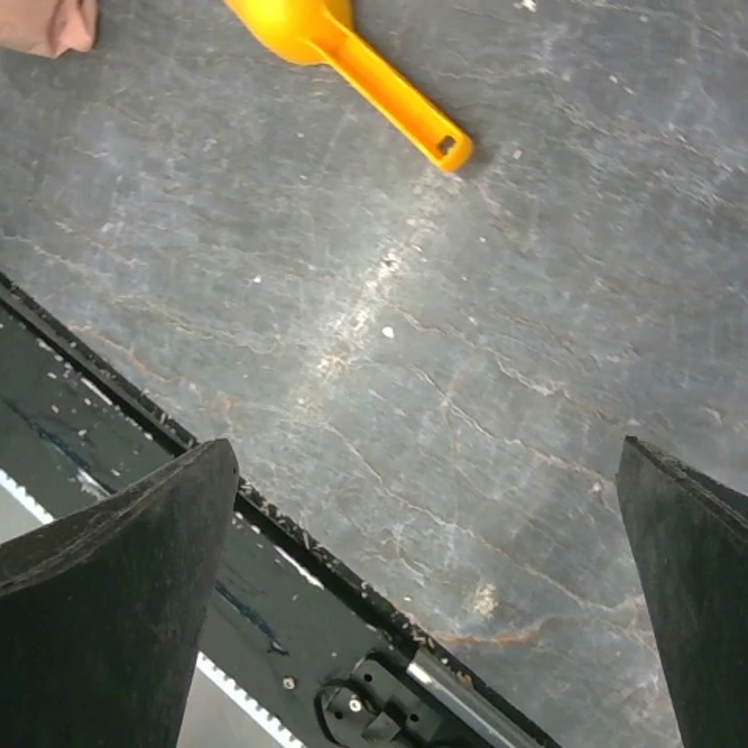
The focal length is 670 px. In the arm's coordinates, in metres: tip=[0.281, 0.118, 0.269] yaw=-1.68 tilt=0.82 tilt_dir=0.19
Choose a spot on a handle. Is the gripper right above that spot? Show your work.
Handle: at (356, 61)
Going straight down, the gripper lands at: (559, 359)
Error right in the picture ~ -0.117 m
Error up in the picture ~ 0.175 m
Picture right, in the arm's axes = (cos(yaw), sin(yaw)) = (cos(-1.68), sin(-1.68)) = (-0.109, -0.994)
Picture up, in the arm's axes = (-sin(yaw), cos(yaw)) = (0.994, -0.109)
Move = error right * picture right + error up * picture up = -0.117 * (-0.109, -0.994) + 0.175 * (0.994, -0.109) = (0.187, 0.097) m
Target = tip + move = (0.281, 0.118) + (0.187, 0.097) = (0.468, 0.215) m
Length of the move = sqrt(0.187**2 + 0.097**2) = 0.211 m
Lined up (within 0.02 m)? 0.211 >= 0.02, so no
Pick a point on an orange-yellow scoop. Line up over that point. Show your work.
Orange-yellow scoop: at (323, 31)
Going straight down, the gripper lands at: (559, 359)
Error right in the picture ~ -0.134 m
Error up in the picture ~ 0.191 m
Picture right, in the arm's axes = (cos(yaw), sin(yaw)) = (cos(-1.68), sin(-1.68)) = (-0.109, -0.994)
Picture up, in the arm's axes = (-sin(yaw), cos(yaw)) = (0.994, -0.109)
Move = error right * picture right + error up * picture up = -0.134 * (-0.109, -0.994) + 0.191 * (0.994, -0.109) = (0.204, 0.112) m
Target = tip + move = (0.281, 0.118) + (0.204, 0.112) = (0.485, 0.230) m
Length of the move = sqrt(0.204**2 + 0.112**2) = 0.233 m
Lined up already (within 0.02 m)? 0.233 >= 0.02, so no
